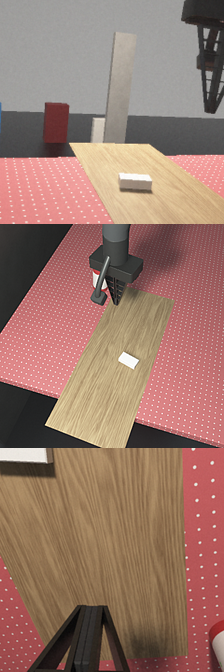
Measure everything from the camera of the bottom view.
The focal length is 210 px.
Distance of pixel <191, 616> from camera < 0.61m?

yes

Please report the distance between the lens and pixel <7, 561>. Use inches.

9.6in

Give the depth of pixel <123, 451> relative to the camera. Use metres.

0.179m

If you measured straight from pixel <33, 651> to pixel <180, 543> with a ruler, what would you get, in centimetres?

26.3cm

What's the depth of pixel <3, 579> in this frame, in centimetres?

25.6cm

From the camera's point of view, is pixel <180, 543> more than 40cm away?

no

